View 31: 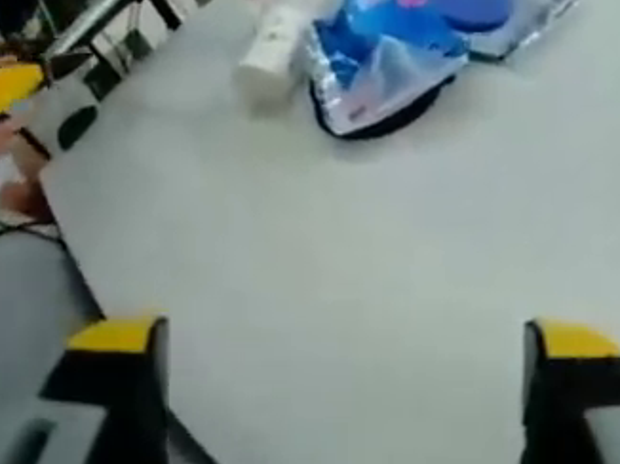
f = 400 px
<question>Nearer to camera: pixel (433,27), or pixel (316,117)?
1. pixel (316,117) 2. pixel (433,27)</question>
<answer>2. pixel (433,27)</answer>
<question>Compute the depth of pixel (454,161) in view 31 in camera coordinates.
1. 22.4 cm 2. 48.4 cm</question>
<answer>1. 22.4 cm</answer>
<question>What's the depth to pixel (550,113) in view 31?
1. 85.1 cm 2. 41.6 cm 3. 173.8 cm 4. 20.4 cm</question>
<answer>4. 20.4 cm</answer>
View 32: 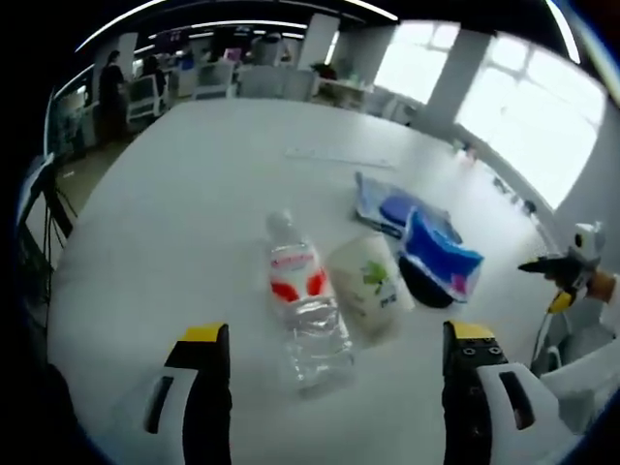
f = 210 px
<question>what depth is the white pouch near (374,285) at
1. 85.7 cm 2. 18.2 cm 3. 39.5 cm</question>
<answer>2. 18.2 cm</answer>
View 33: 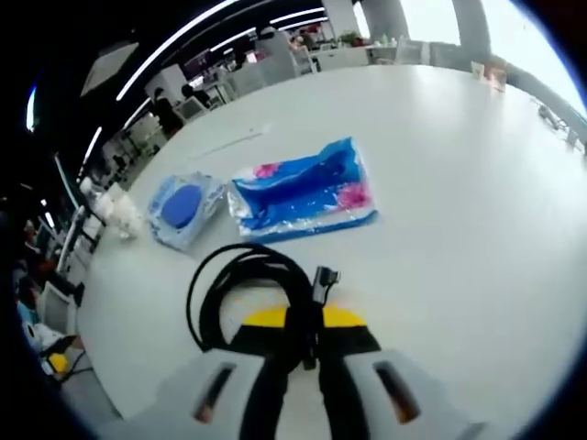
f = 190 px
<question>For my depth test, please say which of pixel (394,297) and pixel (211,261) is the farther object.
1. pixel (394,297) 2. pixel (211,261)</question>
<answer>2. pixel (211,261)</answer>
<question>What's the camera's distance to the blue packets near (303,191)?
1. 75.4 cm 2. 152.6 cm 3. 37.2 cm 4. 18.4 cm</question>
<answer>4. 18.4 cm</answer>
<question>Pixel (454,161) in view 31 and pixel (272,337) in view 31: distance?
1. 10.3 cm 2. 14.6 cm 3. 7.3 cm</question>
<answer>2. 14.6 cm</answer>
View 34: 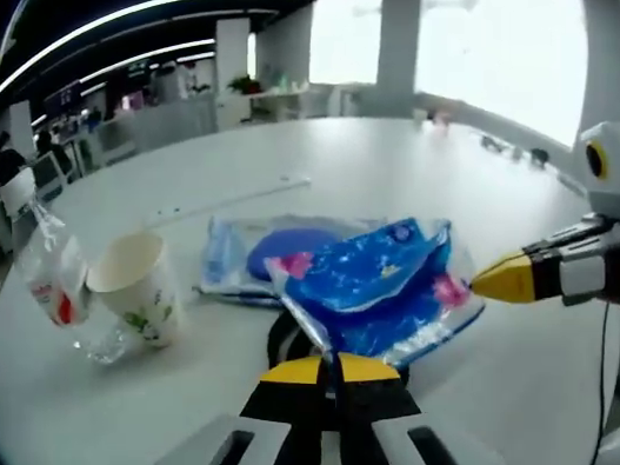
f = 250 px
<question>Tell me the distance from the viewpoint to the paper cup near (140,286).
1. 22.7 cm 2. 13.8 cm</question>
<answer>2. 13.8 cm</answer>
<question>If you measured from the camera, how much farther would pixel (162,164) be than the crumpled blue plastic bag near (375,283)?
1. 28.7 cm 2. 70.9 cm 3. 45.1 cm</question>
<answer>3. 45.1 cm</answer>
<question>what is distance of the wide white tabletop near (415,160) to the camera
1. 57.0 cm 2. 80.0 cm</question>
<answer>1. 57.0 cm</answer>
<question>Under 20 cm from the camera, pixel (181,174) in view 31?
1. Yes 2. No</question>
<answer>2. No</answer>
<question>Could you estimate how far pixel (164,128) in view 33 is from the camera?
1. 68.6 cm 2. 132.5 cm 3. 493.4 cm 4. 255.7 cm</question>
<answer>4. 255.7 cm</answer>
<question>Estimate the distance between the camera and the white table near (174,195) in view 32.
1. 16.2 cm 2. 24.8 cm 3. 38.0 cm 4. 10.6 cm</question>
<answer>2. 24.8 cm</answer>
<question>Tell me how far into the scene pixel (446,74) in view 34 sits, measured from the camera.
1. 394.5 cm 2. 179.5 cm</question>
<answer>2. 179.5 cm</answer>
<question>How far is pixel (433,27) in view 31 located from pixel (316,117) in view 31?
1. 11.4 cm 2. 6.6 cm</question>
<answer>1. 11.4 cm</answer>
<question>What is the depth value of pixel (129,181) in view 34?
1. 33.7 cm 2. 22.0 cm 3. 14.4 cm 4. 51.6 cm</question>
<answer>4. 51.6 cm</answer>
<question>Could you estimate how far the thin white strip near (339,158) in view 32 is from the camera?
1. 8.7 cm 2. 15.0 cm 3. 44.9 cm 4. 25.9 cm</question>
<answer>3. 44.9 cm</answer>
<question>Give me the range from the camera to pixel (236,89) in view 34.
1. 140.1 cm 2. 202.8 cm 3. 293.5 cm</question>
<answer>3. 293.5 cm</answer>
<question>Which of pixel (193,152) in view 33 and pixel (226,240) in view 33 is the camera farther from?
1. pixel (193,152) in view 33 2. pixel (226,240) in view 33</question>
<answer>1. pixel (193,152) in view 33</answer>
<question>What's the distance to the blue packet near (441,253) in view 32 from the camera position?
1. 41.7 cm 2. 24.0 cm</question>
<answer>2. 24.0 cm</answer>
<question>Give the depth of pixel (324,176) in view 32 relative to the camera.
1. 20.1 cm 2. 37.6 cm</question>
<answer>2. 37.6 cm</answer>
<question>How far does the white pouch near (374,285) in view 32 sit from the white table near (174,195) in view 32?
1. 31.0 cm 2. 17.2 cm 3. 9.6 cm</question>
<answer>1. 31.0 cm</answer>
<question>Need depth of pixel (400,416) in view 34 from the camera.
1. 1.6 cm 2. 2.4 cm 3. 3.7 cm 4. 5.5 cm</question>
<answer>4. 5.5 cm</answer>
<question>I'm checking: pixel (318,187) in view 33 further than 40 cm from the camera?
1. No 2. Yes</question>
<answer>1. No</answer>
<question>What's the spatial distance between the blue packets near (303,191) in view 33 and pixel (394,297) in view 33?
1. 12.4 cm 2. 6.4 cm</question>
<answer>1. 12.4 cm</answer>
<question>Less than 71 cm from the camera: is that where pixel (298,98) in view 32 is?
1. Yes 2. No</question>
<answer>2. No</answer>
